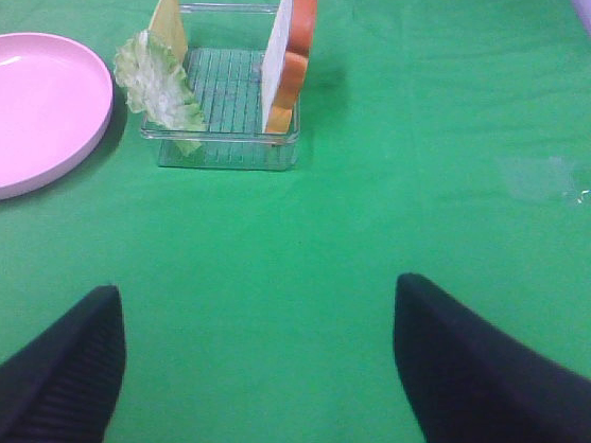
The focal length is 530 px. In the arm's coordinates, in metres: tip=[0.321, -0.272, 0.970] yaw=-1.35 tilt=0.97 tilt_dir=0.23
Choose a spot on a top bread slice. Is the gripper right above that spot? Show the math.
Top bread slice: at (285, 57)
Spot straight below the gripper: below the picture
Error right in the picture ≈ 0.032 m
Error up in the picture ≈ 0.270 m
Picture right, in the arm's axes = (cos(yaw), sin(yaw)) = (cos(-1.35), sin(-1.35)) = (0.219, -0.976)
Picture up, in the arm's axes = (-sin(yaw), cos(yaw)) = (0.976, 0.219)
Move = error right × picture right + error up × picture up = 0.032 × (0.219, -0.976) + 0.270 × (0.976, 0.219) = (0.271, 0.028) m
Target = tip + move = (0.321, -0.272) + (0.271, 0.028) = (0.592, -0.244) m
Distance to move = √(0.271² + 0.028²) = 0.272 m
Lined up (within 0.02 m)? 0.272 ≥ 0.02, so no
